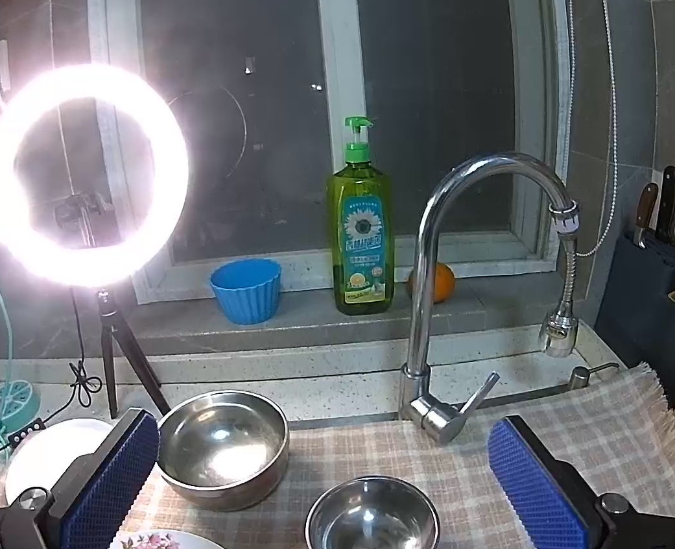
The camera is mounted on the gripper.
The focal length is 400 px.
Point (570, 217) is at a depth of 36.6 cm.
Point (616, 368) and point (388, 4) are 65.3 cm apart.
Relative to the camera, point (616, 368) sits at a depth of 48.4 cm.
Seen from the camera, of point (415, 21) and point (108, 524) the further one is point (415, 21).
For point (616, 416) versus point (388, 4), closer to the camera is point (616, 416).
